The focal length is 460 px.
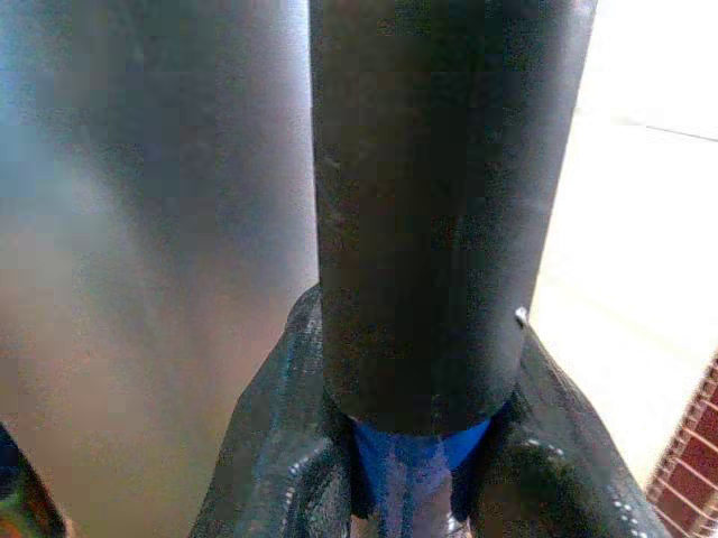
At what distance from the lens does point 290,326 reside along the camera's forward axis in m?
0.073

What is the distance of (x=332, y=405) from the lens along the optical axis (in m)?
0.061

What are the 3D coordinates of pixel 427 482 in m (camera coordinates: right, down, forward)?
(0.010, 0.030, 0.063)

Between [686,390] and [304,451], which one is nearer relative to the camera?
[304,451]

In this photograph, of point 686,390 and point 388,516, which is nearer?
point 388,516

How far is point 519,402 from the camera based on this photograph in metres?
0.062

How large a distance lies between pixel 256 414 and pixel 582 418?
0.043 m

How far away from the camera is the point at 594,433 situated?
0.194ft

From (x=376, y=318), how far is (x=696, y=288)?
21.15 inches

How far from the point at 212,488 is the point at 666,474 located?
2.246ft

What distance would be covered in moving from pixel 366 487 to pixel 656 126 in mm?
512

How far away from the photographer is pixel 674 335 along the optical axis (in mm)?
502

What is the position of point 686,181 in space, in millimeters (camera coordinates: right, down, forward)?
(317, -81, 442)

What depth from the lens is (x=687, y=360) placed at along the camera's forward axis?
1.635 ft

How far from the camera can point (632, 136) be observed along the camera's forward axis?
475 millimetres

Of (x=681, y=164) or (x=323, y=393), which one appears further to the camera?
(x=681, y=164)

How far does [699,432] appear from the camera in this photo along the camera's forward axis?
20.18 inches

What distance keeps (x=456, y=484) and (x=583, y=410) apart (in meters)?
0.021

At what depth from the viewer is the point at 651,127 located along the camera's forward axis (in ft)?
1.496

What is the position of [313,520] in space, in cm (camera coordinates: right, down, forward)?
(-0.5, 3.0, 5.4)
